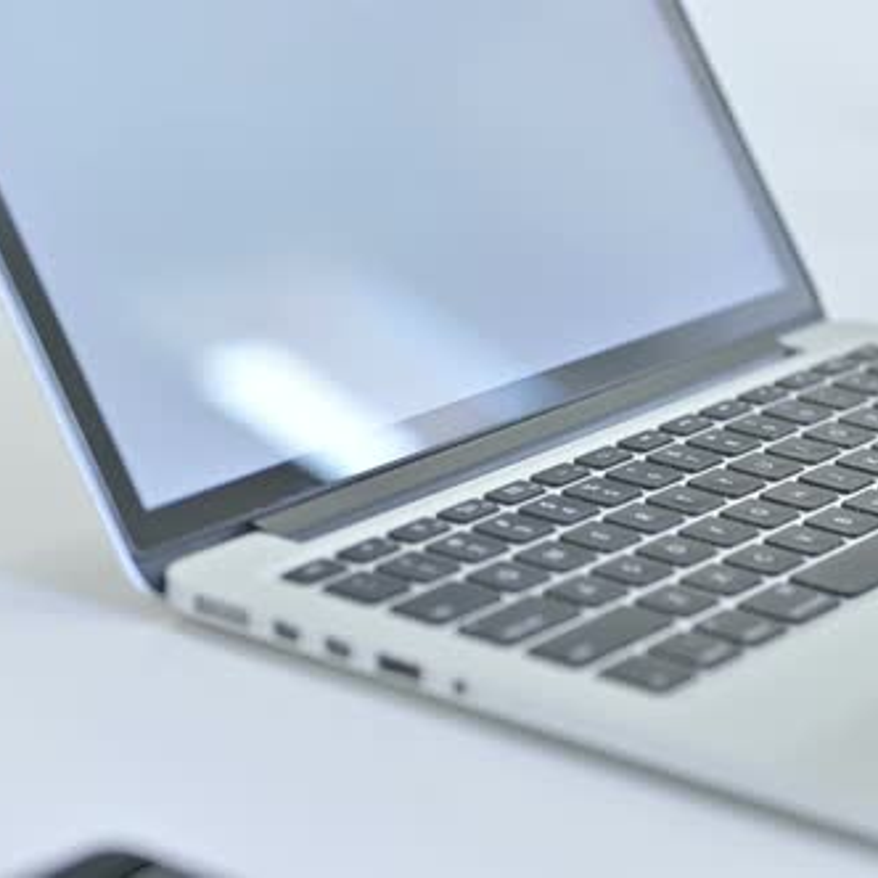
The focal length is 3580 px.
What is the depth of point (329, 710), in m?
0.972
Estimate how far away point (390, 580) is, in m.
1.002
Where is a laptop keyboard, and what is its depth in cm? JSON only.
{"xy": [728, 519], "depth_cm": 105.1}
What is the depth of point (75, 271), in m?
1.030
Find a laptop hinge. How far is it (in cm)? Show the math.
Location: (514, 445)
Opposite edges: (265, 530), (784, 345)
Span in pixels = sqrt((784 - 265)^2 + (530 - 345)^2) = 551 px
True span ≈ 16.9 cm
Distance = focal length * true span / span in pixels = 3580 * 16.9 / 551 = 109.8 cm
